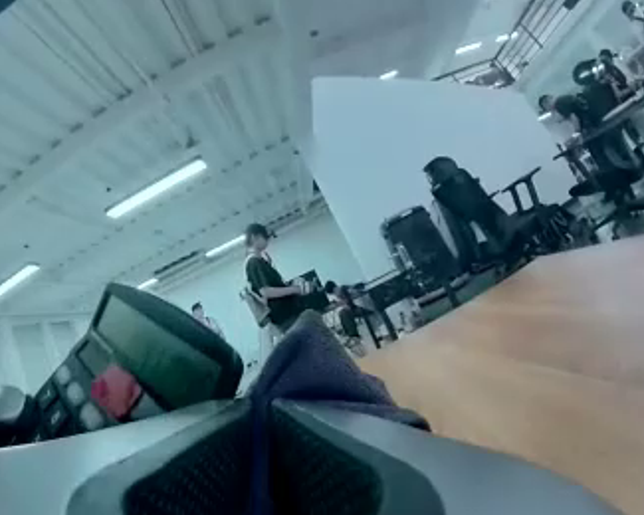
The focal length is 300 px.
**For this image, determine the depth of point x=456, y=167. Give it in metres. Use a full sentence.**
Point x=456, y=167 appears at a camera distance of 1.875 m.

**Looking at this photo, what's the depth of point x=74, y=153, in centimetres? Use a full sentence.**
Point x=74, y=153 is at a depth of 171.8 cm.

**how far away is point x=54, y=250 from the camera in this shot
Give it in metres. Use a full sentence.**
The depth of point x=54, y=250 is 2.835 m.

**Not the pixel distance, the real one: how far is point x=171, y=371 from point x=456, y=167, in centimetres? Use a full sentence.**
A straight line from point x=171, y=371 to point x=456, y=167 would be 209.9 cm long.

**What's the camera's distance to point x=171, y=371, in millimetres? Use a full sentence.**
Relative to the camera, point x=171, y=371 sits at a depth of 109 mm.

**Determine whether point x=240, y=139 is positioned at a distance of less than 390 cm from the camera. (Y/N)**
Y

